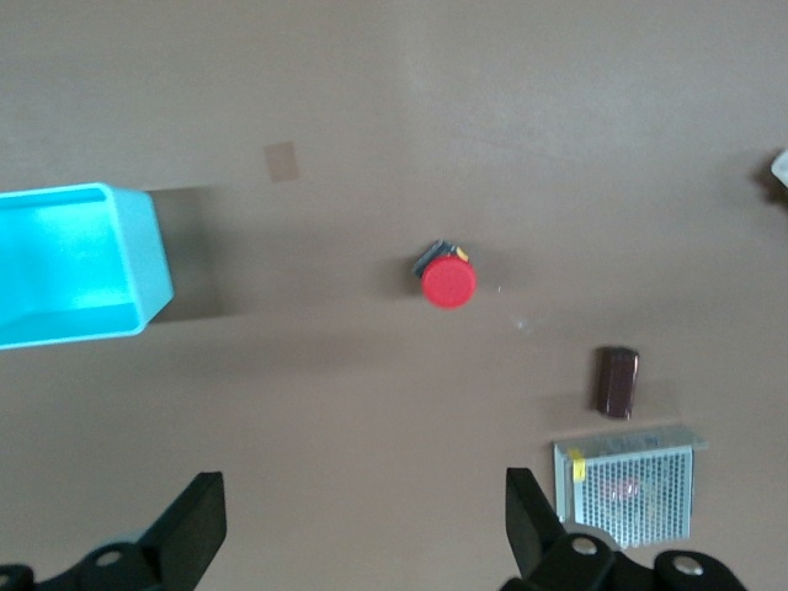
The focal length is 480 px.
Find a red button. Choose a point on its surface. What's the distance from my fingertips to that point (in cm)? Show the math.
Where the fingertips would meet: at (367, 481), depth ≈ 16.4 cm
Red button: at (450, 277), depth ≈ 33.4 cm
Forward = object depth - fingertip depth = 33.4 - 16.4 = 17.0 cm
Right of the fingertips ≈ 4.7 cm
Down from the fingertips ≈ -7.8 cm
Distance = √(forward² + right² + down²) = √(17.0² + 4.7² + (-7.8)²) = 19.3 cm
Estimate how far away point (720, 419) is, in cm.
45.5
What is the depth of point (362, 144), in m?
0.382
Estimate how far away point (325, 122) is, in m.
0.377
